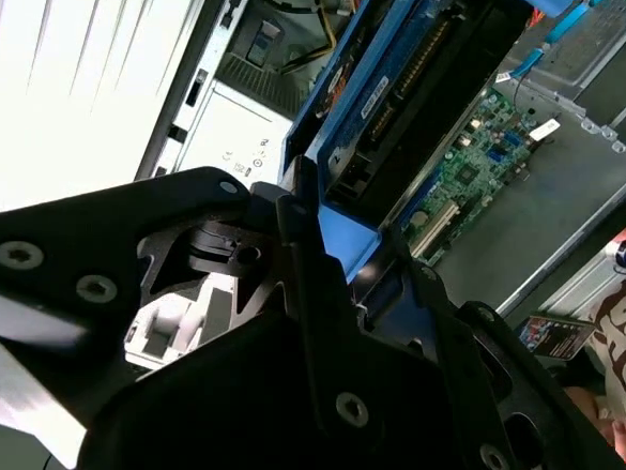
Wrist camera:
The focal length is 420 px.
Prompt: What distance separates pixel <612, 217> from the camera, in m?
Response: about 0.337m

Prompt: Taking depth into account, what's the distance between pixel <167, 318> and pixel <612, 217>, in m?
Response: about 0.538m

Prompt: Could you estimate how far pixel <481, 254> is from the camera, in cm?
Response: about 48.1cm

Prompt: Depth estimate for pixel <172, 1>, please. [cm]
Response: about 39.9cm

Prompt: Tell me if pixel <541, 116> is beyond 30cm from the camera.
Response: yes

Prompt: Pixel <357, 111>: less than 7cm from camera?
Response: no

